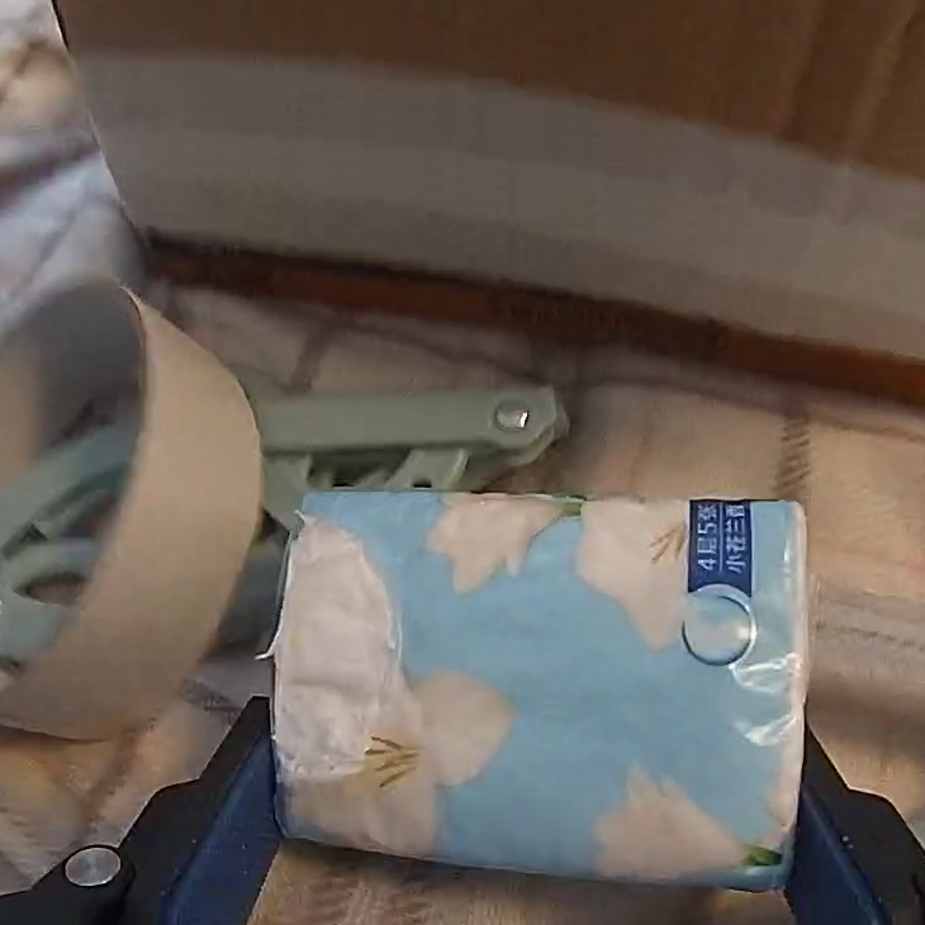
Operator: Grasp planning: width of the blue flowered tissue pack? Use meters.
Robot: approximately 0.050 m
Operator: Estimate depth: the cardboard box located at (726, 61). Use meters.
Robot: approximately 0.098 m
